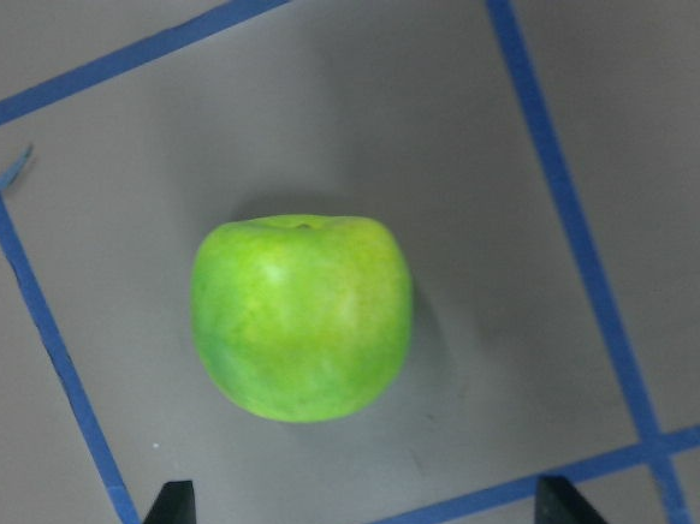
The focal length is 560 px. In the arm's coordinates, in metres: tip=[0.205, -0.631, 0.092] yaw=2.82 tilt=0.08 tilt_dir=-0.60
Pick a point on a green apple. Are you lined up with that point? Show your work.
Green apple: pixel (300, 297)
Where the gripper would land: (363, 399)
Gap right in the picture ≈ -0.018 m
Gap up in the picture ≈ 0.054 m
Picture right, in the arm's axes = (cos(yaw), sin(yaw)) = (cos(2.82), sin(2.82)) = (-0.949, 0.316)
Picture up, in the arm's axes = (-sin(yaw), cos(yaw)) = (-0.316, -0.949)
Move = gap right * picture right + gap up * picture up = -0.018 * (-0.949, 0.316) + 0.054 * (-0.316, -0.949) = (0.000, -0.057) m
Target = tip + move = (0.205, -0.631) + (0.000, -0.057) = (0.205, -0.688) m
Distance to move = sqrt(0.000^2 + (-0.057)^2) = 0.057 m
Lined up (within 0.02 m)? 0.057 >= 0.02, so no
